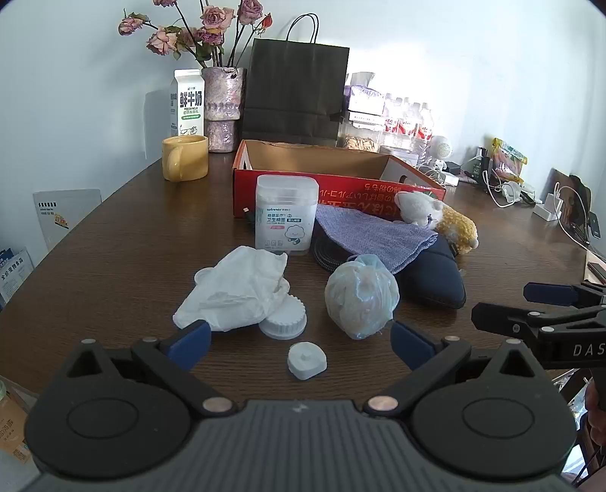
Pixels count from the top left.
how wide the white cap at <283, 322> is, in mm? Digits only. 38
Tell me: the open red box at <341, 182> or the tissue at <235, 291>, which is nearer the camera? tissue
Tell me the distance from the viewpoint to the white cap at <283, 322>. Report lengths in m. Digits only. 0.215
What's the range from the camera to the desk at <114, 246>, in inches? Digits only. 11.7
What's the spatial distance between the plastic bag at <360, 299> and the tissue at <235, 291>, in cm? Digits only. 9.9
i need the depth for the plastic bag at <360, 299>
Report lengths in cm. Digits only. 20.4
